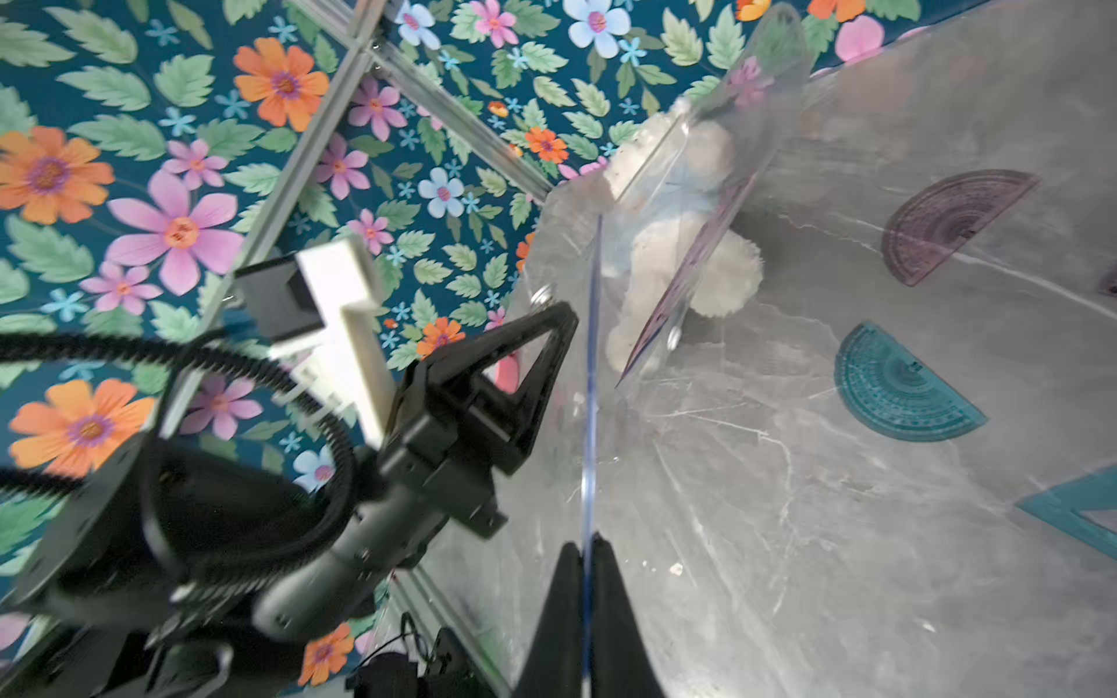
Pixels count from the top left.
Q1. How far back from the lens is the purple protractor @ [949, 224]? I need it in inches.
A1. 12.0 in

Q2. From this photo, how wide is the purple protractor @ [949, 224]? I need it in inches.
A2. 2.1 in

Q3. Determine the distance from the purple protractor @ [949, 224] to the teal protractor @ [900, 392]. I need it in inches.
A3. 5.2 in

